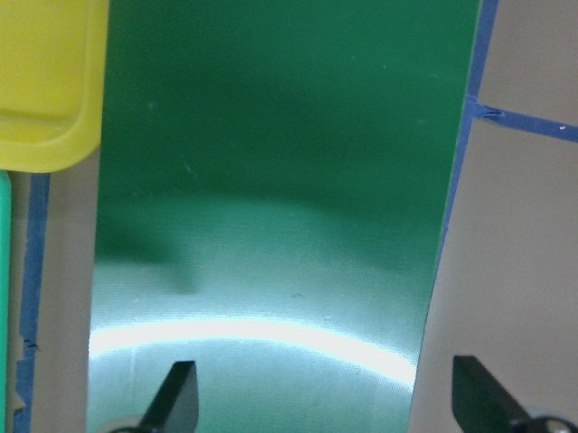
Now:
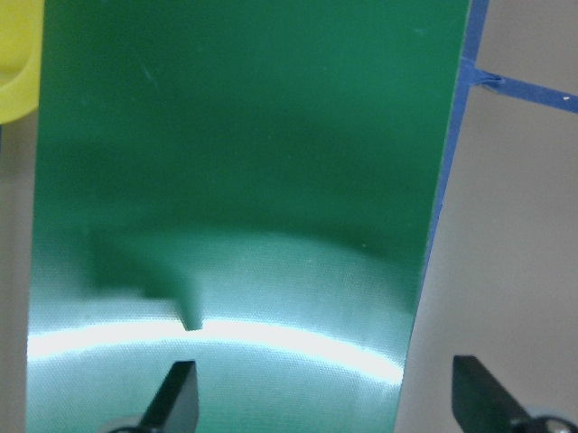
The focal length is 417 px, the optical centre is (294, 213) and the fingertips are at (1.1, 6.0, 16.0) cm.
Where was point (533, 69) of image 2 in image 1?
[531, 102]
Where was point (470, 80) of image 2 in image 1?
[473, 114]
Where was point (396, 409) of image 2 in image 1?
[409, 410]
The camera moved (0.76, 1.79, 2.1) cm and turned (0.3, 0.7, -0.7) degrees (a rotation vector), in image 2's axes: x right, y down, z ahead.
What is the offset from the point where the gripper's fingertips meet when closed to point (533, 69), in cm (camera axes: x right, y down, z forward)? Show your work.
In image 1: (531, 102)
Lens distortion: small
Without the rotation = (531, 102) rotated by (-0.3, -0.7, 0.7) degrees = (525, 108)
Shift in y = 108 − 69 = 39 px
Pixels from centre = 108 − 213 = -105 px
Depth = (focal length × move down − pixels from centre × move ahead) / shift = (417 × 1.79 − (-105) × 2.1) / 39 = (746.43 − (-220.5)) / 39 = 966.93 / 39 = 24.8 cm
Right of the camera ≈ 14.3 cm
Down from the camera ≈ -8.7 cm
Offset = (right, down, depth) − fingertips = (14.3, -8.7, 24.8) − (1.1, 6.0, 16.0) = (13.2, -14.7, 8.8) cm
Between the fingers? no
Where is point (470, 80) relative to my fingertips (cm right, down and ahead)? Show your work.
In image 1: (473, 114)
Lens distortion: small
Without the rotation = (473, 114) rotated by (-0.3, -0.7, 0.7) degrees = (468, 119)
Shift in y = 119 − 80 = 39 px
Pixels from centre = 119 − 213 = -94 px
Depth = (focal length × move down − pixels from centre × move ahead) / shift = (417 × 1.79 − (-94) × 2.1) / 39 = (746.43 − (-197.4)) / 39 = 943.83 / 39 = 24.2 cm
Right of the camera = (x − centre x) × depth / focal length = (470 − 294) × 24.2 / 417 = 10.2 cm
Down from the camera = (y − centre y) × depth / focal length = (80 − 213) × 24.2 / 417 = -7.7 cm
Offset = (right, down, depth) − fingertips = (10.2, -7.7, 24.2) − (1.1, 6.0, 16.0) = (9.1, -13.7, 8.2) cm
Between the fingers? no
